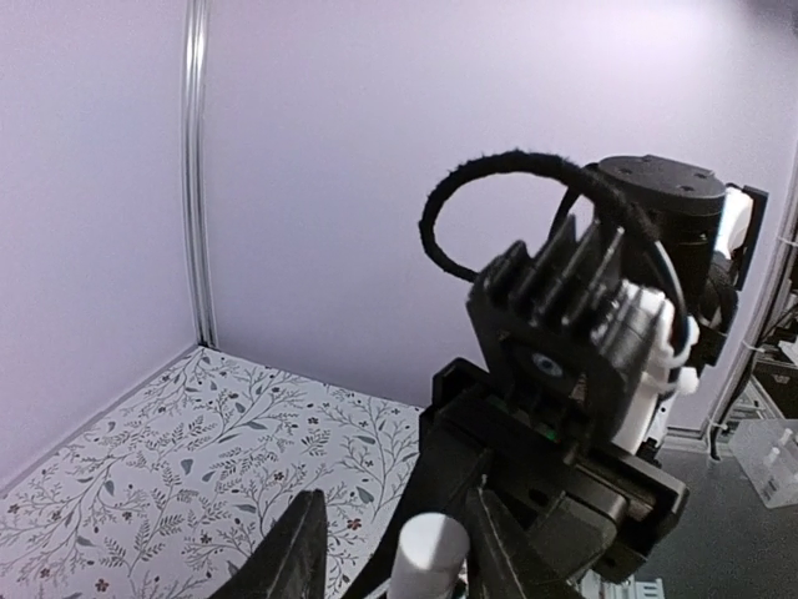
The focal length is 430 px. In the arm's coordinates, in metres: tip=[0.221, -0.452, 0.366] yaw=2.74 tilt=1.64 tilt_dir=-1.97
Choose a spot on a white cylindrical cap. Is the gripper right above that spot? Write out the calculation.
White cylindrical cap: pixel (433, 542)
Where the gripper would land: (386, 572)
Gap right in the image ~ 0.008 m
Gap up in the image ~ -0.013 m (as if seen from straight overhead; perspective puts the point's pixel above the landing spot)
Image right, in the arm's axes = (cos(yaw), sin(yaw)) = (cos(2.74), sin(2.74)) = (-0.920, 0.391)
Image up, in the arm's axes = (-sin(yaw), cos(yaw)) = (-0.391, -0.920)
Move = gap right * image right + gap up * image up = 0.008 * (-0.920, 0.391) + (-0.013) * (-0.391, -0.920) = (-0.002, 0.015) m
Target = tip + move = (0.221, -0.452) + (-0.002, 0.015) = (0.219, -0.437) m
Length of the move = sqrt((-0.002)**2 + 0.015**2) = 0.015 m
Lined up (within 0.02 m)? 0.015 < 0.02, so yes
